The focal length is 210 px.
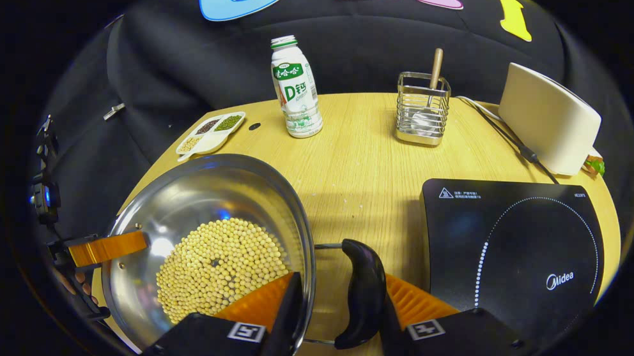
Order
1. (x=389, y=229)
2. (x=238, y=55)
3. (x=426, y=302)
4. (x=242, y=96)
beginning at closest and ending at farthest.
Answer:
(x=426, y=302), (x=389, y=229), (x=238, y=55), (x=242, y=96)

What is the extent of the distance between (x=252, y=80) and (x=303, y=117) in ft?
1.292

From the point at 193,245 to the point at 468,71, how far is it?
0.816 metres

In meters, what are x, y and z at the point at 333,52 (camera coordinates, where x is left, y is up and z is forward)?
(-0.039, 0.416, 0.490)

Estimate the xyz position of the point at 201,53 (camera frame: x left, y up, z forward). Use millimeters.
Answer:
(383, 458, 461)

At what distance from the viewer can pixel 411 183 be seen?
0.235 metres

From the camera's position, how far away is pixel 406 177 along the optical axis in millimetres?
244

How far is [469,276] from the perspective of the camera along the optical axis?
98mm

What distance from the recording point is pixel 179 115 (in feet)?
2.030

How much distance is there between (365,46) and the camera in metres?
0.460

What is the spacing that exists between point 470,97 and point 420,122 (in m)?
0.473

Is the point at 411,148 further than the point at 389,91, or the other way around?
the point at 389,91

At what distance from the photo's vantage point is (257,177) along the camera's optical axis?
0.628 ft

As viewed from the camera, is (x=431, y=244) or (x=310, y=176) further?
(x=310, y=176)

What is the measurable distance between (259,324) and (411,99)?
0.312m

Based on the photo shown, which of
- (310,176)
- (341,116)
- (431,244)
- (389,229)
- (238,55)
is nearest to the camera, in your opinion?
(431,244)

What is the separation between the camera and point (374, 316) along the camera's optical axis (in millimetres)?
80

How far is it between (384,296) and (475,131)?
1.233 ft

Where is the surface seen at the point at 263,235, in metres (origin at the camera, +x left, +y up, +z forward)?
(0.057, -0.067, 0.202)

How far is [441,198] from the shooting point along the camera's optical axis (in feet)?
0.505

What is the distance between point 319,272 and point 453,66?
69.5 centimetres

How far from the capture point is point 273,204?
0.189 metres

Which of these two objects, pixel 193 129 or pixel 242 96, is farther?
pixel 242 96
